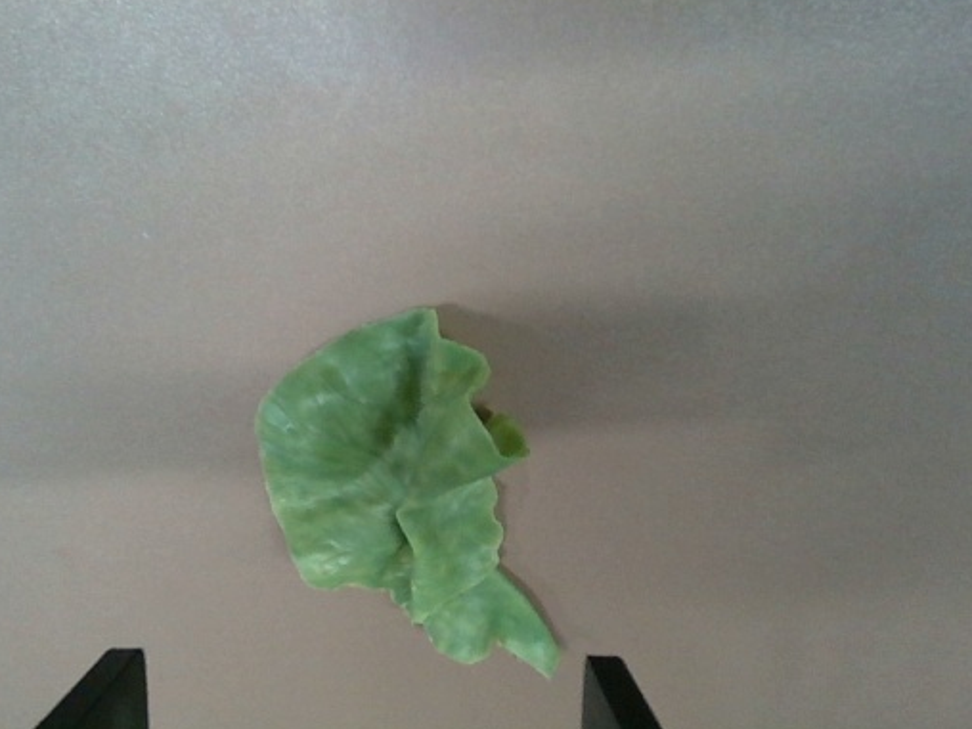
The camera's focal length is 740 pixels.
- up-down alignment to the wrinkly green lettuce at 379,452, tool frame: Up: 42mm.
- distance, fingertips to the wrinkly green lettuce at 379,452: 93mm.
